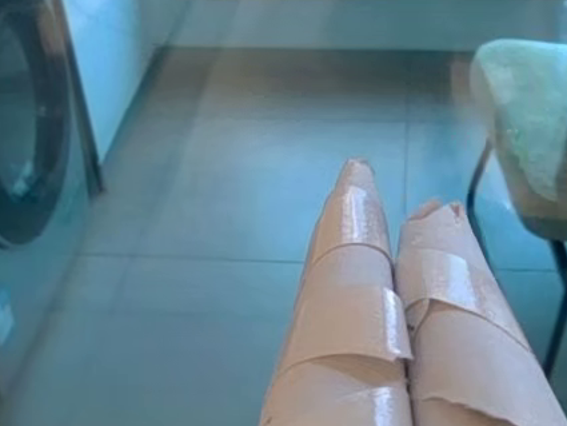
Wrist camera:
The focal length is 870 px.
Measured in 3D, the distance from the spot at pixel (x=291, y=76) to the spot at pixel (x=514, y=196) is 26.9 cm.
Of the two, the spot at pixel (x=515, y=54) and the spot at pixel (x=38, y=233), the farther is the spot at pixel (x=38, y=233).
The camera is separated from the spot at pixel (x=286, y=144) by 91.7 cm.
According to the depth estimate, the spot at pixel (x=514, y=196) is 91.8 cm from the camera.
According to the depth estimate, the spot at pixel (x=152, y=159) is 95.3 cm from the camera.
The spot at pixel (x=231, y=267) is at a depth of 103.6 cm.
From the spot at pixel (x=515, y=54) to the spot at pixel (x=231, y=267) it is 41.5 cm.
